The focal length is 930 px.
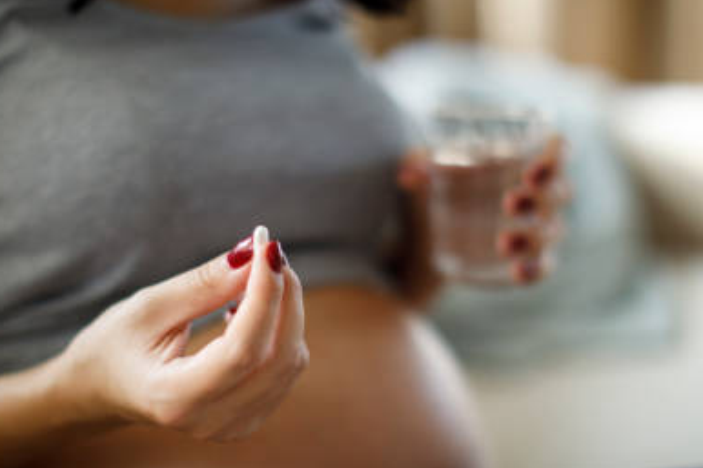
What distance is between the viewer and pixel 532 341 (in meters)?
1.54

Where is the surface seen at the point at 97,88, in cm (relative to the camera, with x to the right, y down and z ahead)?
(-19, -11, 69)

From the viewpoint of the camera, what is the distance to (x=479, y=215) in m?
0.81

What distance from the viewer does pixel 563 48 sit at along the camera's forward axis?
8.63 ft

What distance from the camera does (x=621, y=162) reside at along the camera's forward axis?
176cm

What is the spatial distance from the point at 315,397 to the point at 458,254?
217 millimetres

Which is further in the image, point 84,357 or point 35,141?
point 35,141

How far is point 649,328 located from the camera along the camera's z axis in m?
1.53

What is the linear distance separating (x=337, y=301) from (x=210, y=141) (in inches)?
6.7

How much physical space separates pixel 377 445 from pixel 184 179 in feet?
0.82

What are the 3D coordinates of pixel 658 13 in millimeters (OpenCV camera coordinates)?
(873, -626, 2673)

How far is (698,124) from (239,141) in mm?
1304

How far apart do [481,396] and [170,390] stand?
1005 millimetres

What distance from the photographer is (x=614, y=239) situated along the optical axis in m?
1.64

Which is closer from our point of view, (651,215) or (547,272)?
(547,272)

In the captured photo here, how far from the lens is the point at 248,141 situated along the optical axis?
74 centimetres

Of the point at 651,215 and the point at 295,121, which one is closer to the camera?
the point at 295,121

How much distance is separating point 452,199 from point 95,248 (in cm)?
31

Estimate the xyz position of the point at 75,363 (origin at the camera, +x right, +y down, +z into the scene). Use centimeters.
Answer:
(-17, 8, 56)

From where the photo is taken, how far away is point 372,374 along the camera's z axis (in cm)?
74

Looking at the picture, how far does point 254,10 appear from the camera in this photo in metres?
0.92

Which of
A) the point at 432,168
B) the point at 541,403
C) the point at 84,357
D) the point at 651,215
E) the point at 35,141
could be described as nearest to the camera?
the point at 84,357

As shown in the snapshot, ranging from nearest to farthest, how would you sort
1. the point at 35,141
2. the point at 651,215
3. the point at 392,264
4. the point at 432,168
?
the point at 35,141
the point at 432,168
the point at 392,264
the point at 651,215
